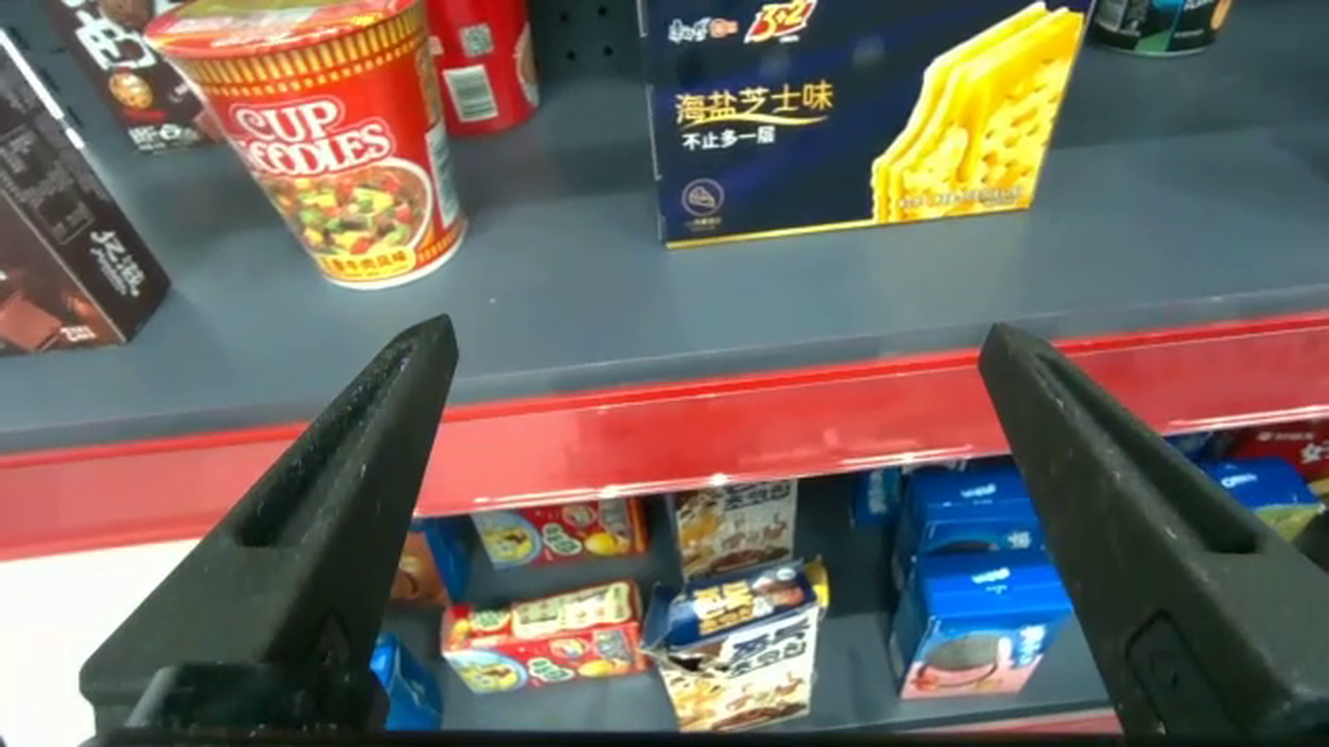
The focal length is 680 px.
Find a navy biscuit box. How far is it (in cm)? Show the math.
Pixel: (852, 113)
Edge pixels: (653, 123), (1053, 123)
Span in pixels = 1053 - 653 = 400 px
Actual span: about 16.3 cm
Distance = focal length * actual span / span in pixels = 680 * 16.3 / 400 = 27.7 cm
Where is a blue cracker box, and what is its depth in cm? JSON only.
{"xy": [985, 604], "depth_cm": 47.7}
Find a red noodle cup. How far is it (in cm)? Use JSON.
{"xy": [306, 69], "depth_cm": 22.1}
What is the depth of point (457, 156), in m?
0.381
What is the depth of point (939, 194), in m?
0.291
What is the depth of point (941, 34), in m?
0.244
